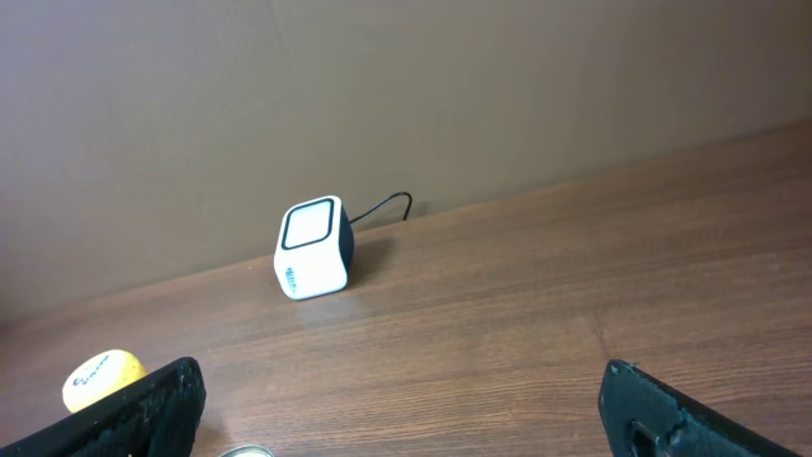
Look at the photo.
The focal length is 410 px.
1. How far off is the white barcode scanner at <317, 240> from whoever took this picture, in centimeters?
51.2 cm.
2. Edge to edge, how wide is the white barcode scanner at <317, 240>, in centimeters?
10.4 cm.
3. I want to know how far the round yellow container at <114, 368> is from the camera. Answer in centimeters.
33.9 cm.
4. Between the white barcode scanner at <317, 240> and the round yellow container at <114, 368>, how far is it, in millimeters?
241 mm.
